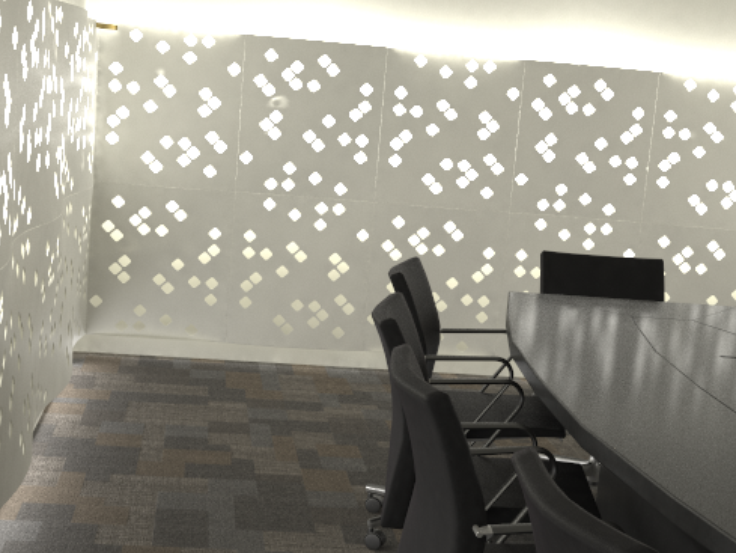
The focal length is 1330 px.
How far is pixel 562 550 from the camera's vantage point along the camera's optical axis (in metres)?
1.56

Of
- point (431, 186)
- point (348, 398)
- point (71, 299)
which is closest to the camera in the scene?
point (71, 299)

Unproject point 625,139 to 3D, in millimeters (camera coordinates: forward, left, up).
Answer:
(5998, -1148, 608)

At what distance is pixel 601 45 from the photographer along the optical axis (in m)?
5.93

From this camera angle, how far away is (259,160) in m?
5.68

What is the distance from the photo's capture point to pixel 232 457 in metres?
4.37

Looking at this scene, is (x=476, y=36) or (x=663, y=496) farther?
(x=476, y=36)

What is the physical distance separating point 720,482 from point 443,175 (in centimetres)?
378

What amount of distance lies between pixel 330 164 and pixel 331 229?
0.91 feet

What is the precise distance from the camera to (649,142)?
586cm

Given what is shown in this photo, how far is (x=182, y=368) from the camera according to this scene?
5.67 metres

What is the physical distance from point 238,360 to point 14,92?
288 centimetres

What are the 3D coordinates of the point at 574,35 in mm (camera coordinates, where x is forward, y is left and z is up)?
(5902, -901, 1049)

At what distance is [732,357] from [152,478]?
1.80m

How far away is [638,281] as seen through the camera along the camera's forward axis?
14.4ft

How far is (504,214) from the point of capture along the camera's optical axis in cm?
583

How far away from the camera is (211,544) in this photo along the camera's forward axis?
3.51m

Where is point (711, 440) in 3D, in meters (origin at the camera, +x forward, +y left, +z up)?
(2.34, -0.60, -0.29)

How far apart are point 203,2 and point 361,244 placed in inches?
47.9

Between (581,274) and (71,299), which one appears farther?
(71,299)

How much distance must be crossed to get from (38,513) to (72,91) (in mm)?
1565

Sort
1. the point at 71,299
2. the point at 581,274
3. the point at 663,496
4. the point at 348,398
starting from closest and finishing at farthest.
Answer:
the point at 663,496 → the point at 581,274 → the point at 71,299 → the point at 348,398

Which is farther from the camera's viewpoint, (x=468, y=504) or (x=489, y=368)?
(x=489, y=368)
